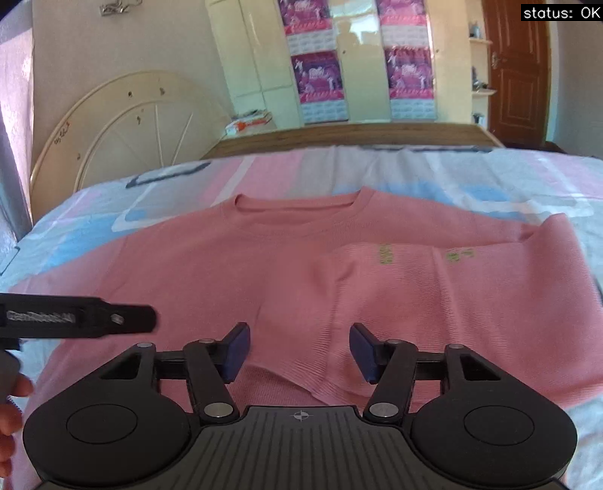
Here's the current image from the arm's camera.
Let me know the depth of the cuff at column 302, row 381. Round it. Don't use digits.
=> seventeen centimetres
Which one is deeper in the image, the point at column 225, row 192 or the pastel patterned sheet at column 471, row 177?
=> the point at column 225, row 192
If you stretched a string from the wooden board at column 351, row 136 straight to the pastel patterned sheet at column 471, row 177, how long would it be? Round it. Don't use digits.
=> one hundred thirty-nine centimetres
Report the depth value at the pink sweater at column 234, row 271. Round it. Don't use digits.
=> twenty-seven centimetres
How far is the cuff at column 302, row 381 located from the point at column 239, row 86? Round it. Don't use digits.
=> two hundred fifty-nine centimetres
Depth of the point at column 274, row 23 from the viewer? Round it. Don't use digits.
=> one hundred sixty-six centimetres
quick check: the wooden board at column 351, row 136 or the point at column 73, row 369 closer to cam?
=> the point at column 73, row 369
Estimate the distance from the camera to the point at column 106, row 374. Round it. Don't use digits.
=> six centimetres
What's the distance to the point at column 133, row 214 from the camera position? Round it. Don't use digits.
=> forty-five centimetres
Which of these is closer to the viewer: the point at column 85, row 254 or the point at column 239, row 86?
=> the point at column 85, row 254
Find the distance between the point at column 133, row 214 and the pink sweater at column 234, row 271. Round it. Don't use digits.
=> thirty-two centimetres
